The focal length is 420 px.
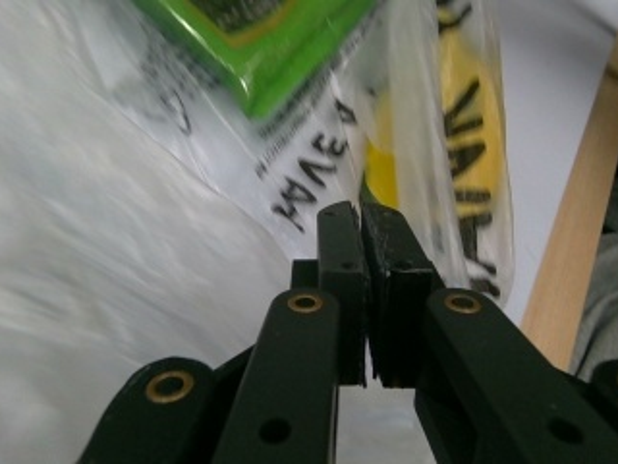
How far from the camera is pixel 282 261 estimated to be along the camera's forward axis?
142 mm

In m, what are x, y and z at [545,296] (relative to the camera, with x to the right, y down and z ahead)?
(0.118, 0.032, 0.206)

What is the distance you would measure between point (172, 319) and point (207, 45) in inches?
3.54

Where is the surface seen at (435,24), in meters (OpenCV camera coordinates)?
(0.061, -0.100, 0.199)

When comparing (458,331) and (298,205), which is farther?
(298,205)

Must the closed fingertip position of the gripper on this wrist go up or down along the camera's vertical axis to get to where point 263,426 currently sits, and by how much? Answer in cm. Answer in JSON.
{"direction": "down", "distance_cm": 2.2}

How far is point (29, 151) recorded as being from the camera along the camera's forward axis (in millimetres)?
127

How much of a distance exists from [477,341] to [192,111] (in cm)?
12.5

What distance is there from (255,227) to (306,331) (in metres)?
0.08

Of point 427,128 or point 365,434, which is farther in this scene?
point 427,128

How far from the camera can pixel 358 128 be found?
17.5cm

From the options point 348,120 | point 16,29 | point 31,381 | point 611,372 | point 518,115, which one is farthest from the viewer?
point 518,115

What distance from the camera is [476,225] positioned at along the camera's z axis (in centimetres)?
17.8

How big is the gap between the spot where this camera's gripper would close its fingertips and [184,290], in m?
0.06

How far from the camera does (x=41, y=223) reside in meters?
0.12

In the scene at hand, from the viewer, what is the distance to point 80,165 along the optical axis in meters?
0.13

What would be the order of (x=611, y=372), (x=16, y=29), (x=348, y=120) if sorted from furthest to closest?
(x=348, y=120) > (x=16, y=29) > (x=611, y=372)

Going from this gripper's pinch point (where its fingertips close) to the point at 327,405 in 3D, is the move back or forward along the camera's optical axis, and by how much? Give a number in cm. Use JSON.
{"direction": "back", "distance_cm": 5.7}

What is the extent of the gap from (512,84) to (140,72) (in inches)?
7.50

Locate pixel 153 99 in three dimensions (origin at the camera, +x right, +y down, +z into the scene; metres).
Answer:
(-0.054, -0.046, 0.146)

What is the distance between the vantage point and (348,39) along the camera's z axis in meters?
0.18

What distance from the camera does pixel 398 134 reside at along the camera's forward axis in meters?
0.18

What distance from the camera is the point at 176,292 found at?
128 mm

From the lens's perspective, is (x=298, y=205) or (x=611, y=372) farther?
(x=298, y=205)

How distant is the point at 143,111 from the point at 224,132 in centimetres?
2.8

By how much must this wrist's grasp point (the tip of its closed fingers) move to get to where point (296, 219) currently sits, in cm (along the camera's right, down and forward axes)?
(-1.6, -0.6, 3.8)

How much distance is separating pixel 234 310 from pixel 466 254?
10.0 cm
